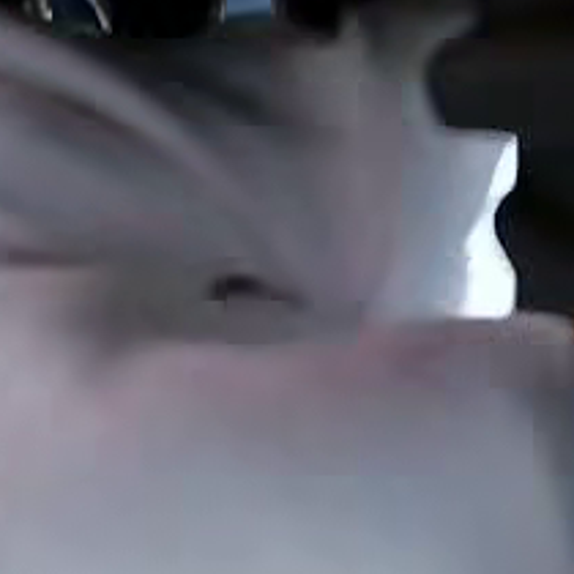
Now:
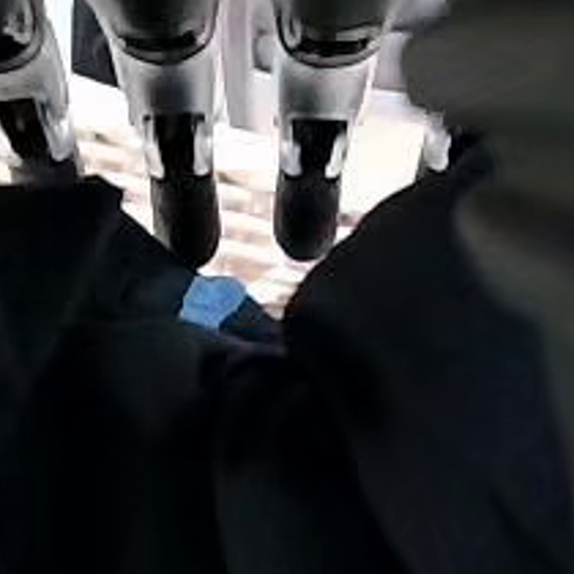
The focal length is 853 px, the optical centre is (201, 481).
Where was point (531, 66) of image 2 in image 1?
on the gripper
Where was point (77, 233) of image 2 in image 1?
out of view
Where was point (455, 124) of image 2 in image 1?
on the gripper
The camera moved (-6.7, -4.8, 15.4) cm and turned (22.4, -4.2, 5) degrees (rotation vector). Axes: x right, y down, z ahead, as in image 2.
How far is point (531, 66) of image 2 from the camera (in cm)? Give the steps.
Match in image 1: it moves with the camera, so can't triangulate
Estimated depth ≈ 5.2 cm
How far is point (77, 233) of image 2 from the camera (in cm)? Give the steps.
Match in image 1: out of view, so can't triangulate
Estimated depth ≈ 11.3 cm
